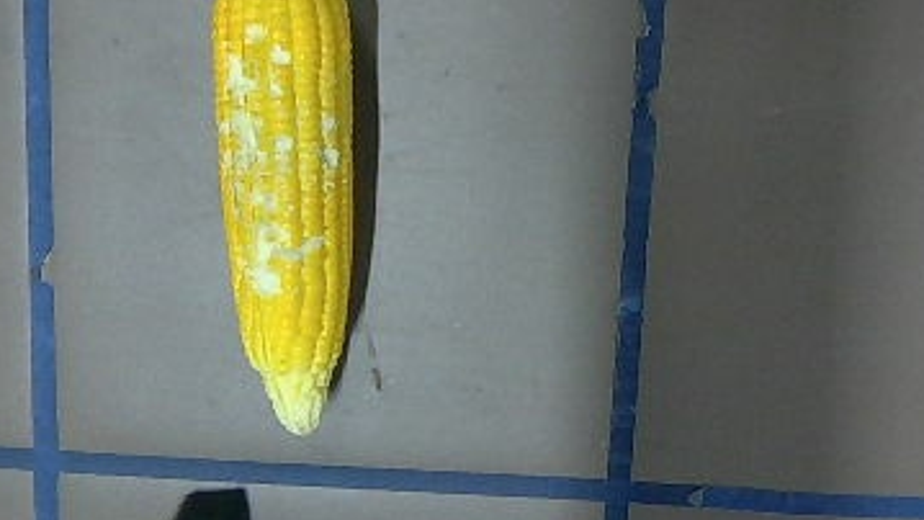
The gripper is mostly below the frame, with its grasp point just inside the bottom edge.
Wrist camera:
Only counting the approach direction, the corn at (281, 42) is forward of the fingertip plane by 26.2 centimeters.
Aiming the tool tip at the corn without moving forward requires 9.5 centimeters left and 4.3 centimeters up.
